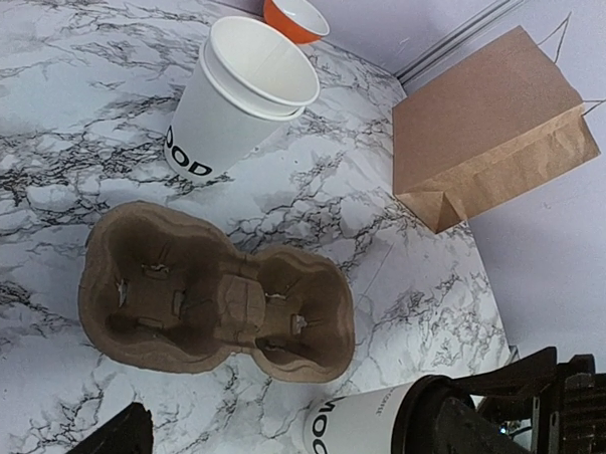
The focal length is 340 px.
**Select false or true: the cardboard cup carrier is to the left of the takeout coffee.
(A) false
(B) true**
B

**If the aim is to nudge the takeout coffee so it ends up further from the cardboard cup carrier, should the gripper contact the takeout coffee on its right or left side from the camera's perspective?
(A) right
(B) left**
B

